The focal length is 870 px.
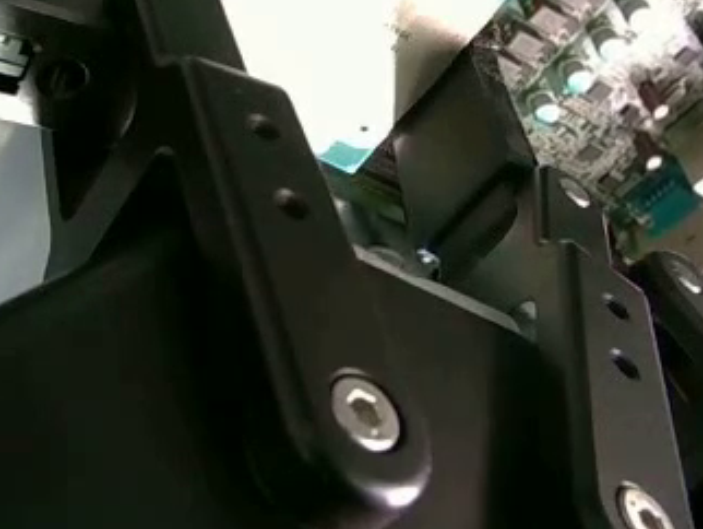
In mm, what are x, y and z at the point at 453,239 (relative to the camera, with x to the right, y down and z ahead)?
(16, -4, 144)

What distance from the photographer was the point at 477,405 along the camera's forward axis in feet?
0.299

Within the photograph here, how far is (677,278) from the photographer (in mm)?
133

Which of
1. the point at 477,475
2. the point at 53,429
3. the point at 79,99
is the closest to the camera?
the point at 53,429

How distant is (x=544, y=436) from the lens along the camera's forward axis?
0.301 ft

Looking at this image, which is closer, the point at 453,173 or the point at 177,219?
the point at 177,219

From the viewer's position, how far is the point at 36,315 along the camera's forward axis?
0.229 feet

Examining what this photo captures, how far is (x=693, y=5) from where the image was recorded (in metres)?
0.270

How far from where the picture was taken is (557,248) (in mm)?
115

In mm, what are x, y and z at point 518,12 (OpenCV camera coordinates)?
(51, -77, 265)

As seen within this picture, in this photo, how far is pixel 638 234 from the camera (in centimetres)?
33.2

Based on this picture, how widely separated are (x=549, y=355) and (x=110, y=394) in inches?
2.05

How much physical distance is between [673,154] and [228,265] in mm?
260

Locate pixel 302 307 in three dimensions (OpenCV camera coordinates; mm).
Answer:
(-4, 4, 75)

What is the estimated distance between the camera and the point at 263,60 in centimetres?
14.7

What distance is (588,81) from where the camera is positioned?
279 millimetres

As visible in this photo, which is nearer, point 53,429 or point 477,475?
point 53,429

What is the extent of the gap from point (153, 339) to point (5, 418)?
1.6 cm

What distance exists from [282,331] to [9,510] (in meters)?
0.025

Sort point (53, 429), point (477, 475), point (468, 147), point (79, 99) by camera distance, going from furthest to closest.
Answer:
point (468, 147)
point (79, 99)
point (477, 475)
point (53, 429)

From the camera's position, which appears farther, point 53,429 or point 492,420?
point 492,420

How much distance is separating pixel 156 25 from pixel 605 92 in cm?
22.1

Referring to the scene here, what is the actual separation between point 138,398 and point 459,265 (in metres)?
0.078
